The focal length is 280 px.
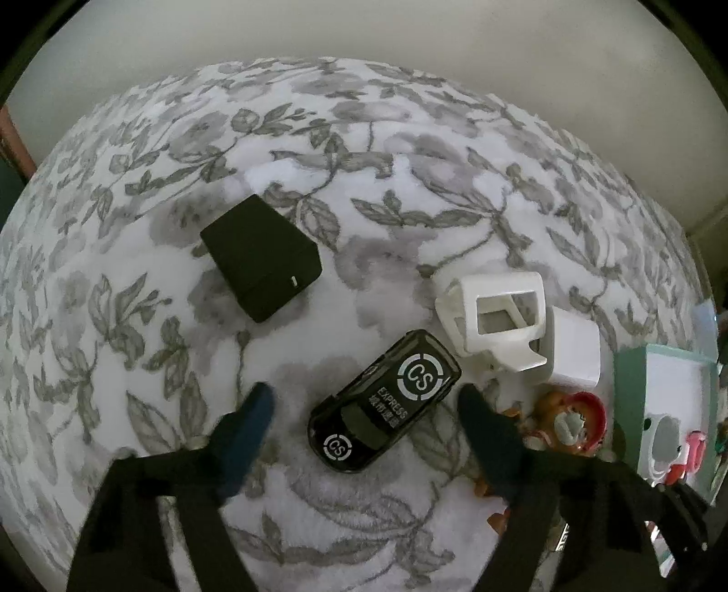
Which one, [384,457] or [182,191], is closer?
[384,457]

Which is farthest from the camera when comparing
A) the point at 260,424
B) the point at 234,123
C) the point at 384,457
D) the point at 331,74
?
the point at 331,74

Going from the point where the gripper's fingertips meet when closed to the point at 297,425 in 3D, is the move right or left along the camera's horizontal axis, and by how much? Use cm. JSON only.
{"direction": "left", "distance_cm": 2.9}

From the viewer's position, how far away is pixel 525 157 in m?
0.196

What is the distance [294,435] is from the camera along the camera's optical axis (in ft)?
0.379

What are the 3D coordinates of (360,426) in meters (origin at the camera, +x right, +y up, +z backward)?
(-0.001, -0.043, -0.100)

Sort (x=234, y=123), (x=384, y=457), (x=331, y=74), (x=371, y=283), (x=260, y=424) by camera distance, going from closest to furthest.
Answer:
1. (x=260, y=424)
2. (x=384, y=457)
3. (x=371, y=283)
4. (x=234, y=123)
5. (x=331, y=74)

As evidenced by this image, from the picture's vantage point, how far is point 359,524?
103mm

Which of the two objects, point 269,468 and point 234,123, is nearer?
point 269,468

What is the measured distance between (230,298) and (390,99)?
0.744 feet

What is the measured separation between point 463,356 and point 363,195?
11.0 centimetres

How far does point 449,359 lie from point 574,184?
0.243 metres

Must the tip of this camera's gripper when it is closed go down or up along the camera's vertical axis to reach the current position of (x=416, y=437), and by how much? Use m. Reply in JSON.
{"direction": "down", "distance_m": 0.023}

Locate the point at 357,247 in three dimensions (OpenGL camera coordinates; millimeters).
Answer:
(-3, 36, -149)

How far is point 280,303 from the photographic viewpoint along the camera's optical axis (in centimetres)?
13.0

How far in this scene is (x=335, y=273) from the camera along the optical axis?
14.3cm

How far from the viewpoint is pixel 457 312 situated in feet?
0.451

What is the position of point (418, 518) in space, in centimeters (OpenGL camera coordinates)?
(2.7, -9.8, -10.6)

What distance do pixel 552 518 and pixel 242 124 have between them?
0.962 ft

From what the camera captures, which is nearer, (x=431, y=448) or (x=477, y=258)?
(x=431, y=448)

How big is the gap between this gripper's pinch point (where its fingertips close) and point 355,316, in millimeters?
34

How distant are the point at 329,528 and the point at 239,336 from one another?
0.339ft

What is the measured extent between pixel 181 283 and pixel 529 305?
186mm

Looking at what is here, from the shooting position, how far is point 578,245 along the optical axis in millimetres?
164

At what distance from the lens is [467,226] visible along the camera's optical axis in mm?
159

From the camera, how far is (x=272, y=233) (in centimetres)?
11.7

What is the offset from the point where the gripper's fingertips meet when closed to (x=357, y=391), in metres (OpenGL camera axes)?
(-0.002, 0.005, 0.027)
